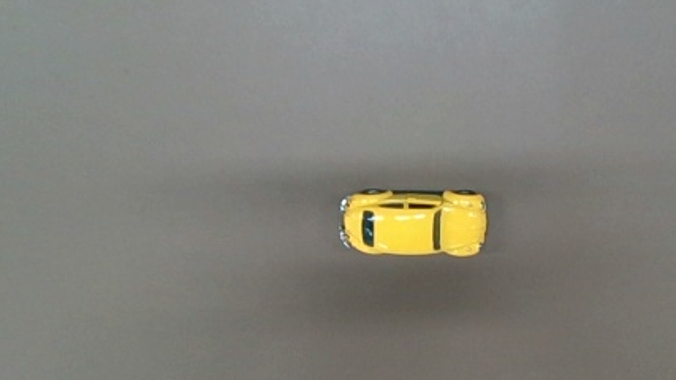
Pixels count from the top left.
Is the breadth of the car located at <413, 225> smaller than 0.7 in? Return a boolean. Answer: false
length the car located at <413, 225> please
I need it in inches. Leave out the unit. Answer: 4.2
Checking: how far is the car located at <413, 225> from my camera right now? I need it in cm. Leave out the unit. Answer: 43.9
